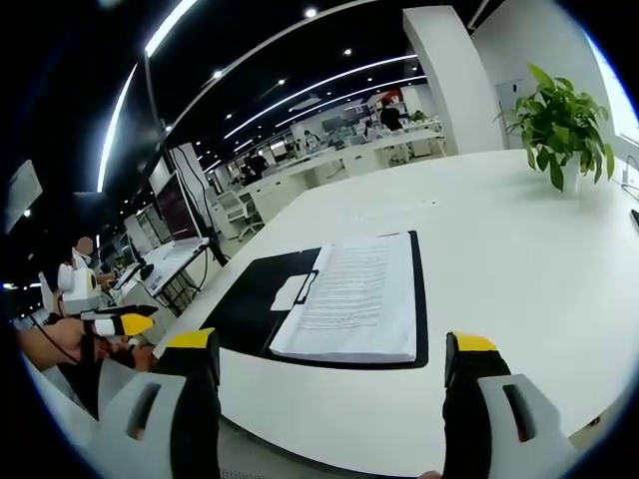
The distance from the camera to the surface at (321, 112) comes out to 5438 mm.
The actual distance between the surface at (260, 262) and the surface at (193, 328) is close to 284 mm.
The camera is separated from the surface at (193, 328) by 432 mm.
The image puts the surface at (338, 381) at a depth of 224 mm.
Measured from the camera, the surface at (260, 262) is 617 mm away.
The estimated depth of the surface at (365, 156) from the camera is 2288 mm.
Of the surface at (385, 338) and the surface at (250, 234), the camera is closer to the surface at (385, 338).
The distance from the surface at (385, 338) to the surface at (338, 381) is 82 mm.
